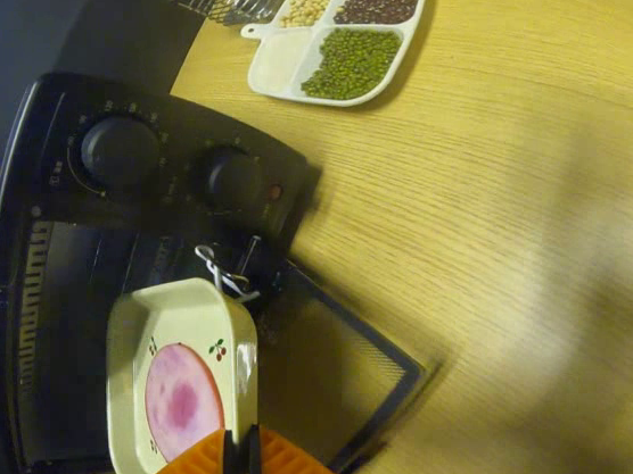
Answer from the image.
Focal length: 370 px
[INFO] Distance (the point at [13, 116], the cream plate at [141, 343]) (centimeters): 37.9
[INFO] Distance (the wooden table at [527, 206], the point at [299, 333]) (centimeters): 16.2
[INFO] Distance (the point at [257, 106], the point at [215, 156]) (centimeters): 15.7
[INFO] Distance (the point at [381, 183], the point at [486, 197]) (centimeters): 7.0
